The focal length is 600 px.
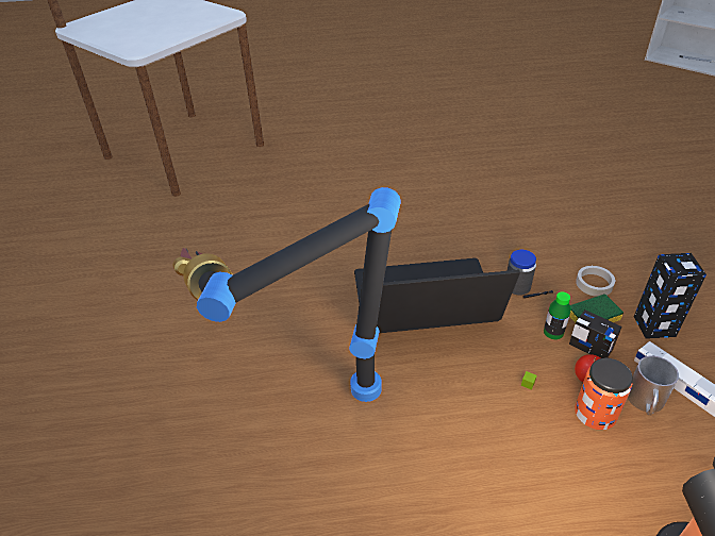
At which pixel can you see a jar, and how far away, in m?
[603,394], 1.172 m

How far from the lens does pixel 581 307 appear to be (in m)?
1.473

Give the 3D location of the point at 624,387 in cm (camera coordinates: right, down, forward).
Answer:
(51.6, 23.2, 115.8)

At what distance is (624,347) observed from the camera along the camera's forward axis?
4.634ft

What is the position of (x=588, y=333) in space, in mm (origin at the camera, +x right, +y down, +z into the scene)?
(528, 150, 1365)

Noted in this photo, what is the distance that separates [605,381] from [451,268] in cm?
55.0

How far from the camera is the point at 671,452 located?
120.6 cm

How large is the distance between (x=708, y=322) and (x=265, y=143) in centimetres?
150.5

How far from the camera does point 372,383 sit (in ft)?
4.286

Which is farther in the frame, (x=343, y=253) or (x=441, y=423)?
(x=343, y=253)

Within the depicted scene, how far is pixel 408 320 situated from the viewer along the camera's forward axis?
1.430 meters

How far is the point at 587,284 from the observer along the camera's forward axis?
1539 millimetres

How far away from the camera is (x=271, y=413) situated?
4.283 feet

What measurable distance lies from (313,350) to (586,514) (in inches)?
26.56

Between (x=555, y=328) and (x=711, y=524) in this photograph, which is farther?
(x=555, y=328)

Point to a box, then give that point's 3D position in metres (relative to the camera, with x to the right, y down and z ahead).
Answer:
(668, 295), at (0.693, 0.061, 1.332)

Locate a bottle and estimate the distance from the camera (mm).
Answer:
(558,316), 1385 mm

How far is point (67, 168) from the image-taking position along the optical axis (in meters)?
2.081

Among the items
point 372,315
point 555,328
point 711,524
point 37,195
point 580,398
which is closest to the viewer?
point 711,524

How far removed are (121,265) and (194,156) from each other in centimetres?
58.0
